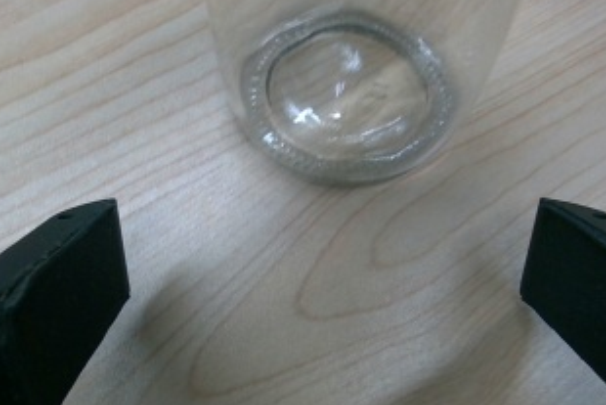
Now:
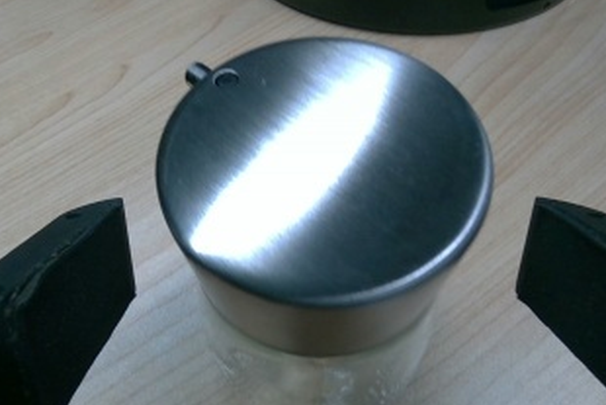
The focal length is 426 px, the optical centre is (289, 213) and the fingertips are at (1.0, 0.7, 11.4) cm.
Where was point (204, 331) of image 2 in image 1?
[217, 71]
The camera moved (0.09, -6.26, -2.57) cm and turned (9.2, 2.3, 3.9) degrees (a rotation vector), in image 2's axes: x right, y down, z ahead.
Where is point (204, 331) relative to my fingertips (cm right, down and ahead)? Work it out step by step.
Same point in image 1: (217, 71)
Lens distortion: small
Without the rotation = (217, 71) rotated by (-9.2, -2.3, -3.9) degrees = (195, 148)
Disparity in y = 148 − 331 = -183 px
Pixels from centre = 148 − 213 = -65 px
Depth = (focal length × move down − pixels from centre × move ahead) ÷ disparity = (426 × (-6.26) − (-65) × (-2.57)) ÷ (-183) = (-2666.76 − 167.05) ÷ (-183) = -2833.81 ÷ (-183) = 15.5 cm
Right of the camera = (x − centre x) × depth ÷ focal length = (204 − 289) × 15.5 ÷ 426 = -3.1 cm
Down from the camera = (y − centre y) × depth ÷ focal length = (331 − 213) × 15.5 ÷ 426 = 4.3 cm
From the fingertips = (right, down, depth) − fingertips = (-3.1, 4.3, 15.5) − (1.0, 0.7, 11.4) = (-4.1, 3.6, 4.1) cm
Between the fingers? no
